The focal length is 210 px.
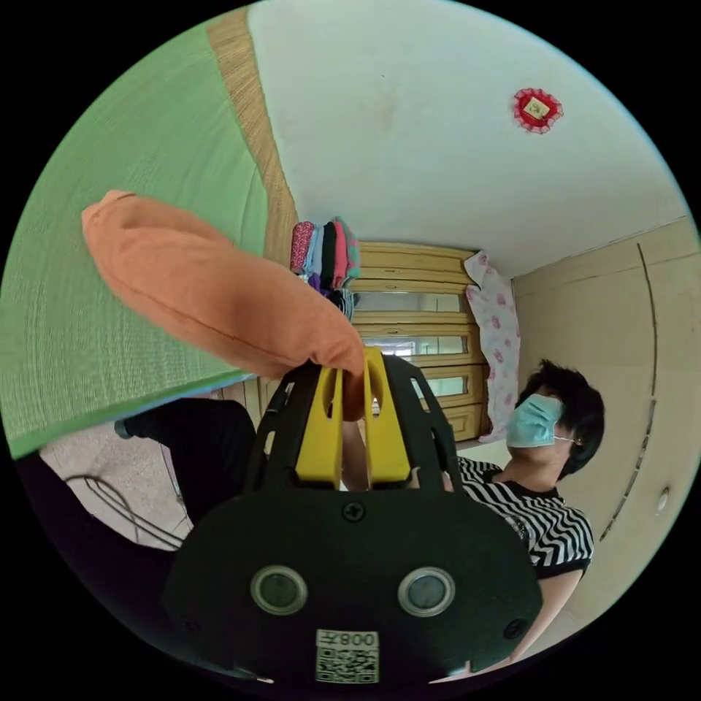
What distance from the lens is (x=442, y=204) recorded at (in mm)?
1019

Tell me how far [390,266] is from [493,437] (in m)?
1.75

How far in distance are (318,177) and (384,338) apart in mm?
1140

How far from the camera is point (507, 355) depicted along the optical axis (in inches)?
59.39

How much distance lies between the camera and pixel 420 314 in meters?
1.53

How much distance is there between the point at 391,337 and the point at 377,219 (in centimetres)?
86.3

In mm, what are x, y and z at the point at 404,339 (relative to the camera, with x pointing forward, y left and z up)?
(1548, -386, 132)

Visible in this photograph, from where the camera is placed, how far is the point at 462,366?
1601 mm

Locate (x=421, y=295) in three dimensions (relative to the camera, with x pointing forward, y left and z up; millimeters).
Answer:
(1535, -530, 487)

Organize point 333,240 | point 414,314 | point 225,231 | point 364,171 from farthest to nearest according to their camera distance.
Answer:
point 414,314 > point 333,240 > point 364,171 > point 225,231

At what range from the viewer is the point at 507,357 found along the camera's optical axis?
150.6 cm

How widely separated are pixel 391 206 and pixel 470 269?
906mm

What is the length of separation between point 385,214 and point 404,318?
2.515ft

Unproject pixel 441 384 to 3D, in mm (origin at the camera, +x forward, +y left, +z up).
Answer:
(1611, -720, -227)

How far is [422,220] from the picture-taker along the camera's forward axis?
121.5 cm

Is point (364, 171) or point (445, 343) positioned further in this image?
point (445, 343)

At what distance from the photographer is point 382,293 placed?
1514 mm

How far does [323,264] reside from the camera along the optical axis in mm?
1117

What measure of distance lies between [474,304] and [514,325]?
1.863ft

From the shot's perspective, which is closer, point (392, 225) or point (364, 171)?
point (364, 171)

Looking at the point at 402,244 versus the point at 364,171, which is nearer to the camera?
the point at 364,171

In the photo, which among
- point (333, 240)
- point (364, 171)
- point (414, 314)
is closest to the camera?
point (364, 171)

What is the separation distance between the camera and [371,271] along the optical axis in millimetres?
1473
